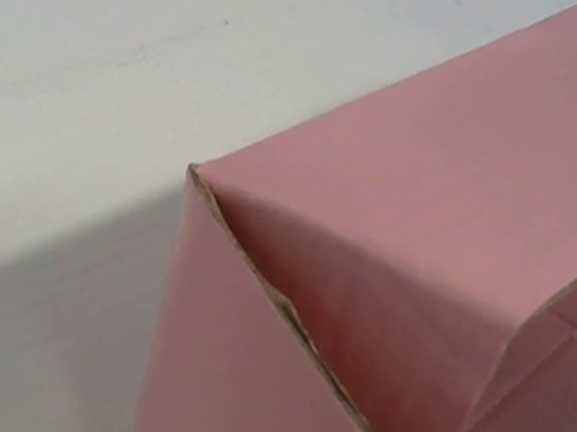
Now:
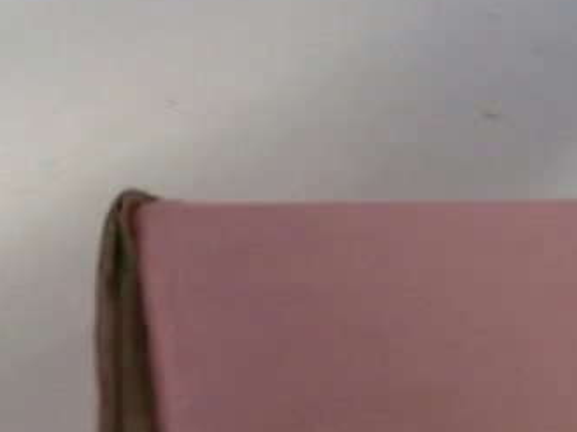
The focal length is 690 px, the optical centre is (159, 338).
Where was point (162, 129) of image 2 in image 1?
[209, 39]
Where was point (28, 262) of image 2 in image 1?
[116, 112]
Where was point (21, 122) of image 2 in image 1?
[102, 17]
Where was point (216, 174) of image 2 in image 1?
[250, 75]
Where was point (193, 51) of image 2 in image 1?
out of view
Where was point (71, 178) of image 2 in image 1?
[143, 61]
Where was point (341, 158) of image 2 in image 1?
[338, 78]
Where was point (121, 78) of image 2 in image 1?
out of view
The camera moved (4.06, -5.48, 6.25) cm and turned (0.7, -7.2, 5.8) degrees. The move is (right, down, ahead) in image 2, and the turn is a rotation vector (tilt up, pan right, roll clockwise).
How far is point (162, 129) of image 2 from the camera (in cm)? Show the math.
In image 1: (209, 39)
Lens distortion: small
With the camera's turn undone = (209, 39) rotated by (-0.7, 7.2, -5.8) degrees = (266, 37)
Parallax in x = 266 - 162 = 104 px
Pixels from centre = 266 - 159 = 107 px
Depth = (focal length · move right - pixels from centre · move ahead) / parallax = (690 · 4.06 - 107 · 6.25) / 104 = (2801.4 - 668.75) / 104 = 2132.65 / 104 = 20.5 cm
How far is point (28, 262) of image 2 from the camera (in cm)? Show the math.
In image 1: (116, 112)
Lens distortion: small
With the camera's turn undone = (116, 112) rotated by (-0.7, 7.2, -5.8) degrees = (181, 123)
Parallax in x = 181 - 28 = 153 px
Pixels from centre = 181 - 159 = 22 px
Depth = (focal length · move right - pixels from centre · move ahead) / parallax = (690 · 4.06 - 22 · 6.25) / 153 = (2801.4 - 137.5) / 153 = 2663.9 / 153 = 17.4 cm
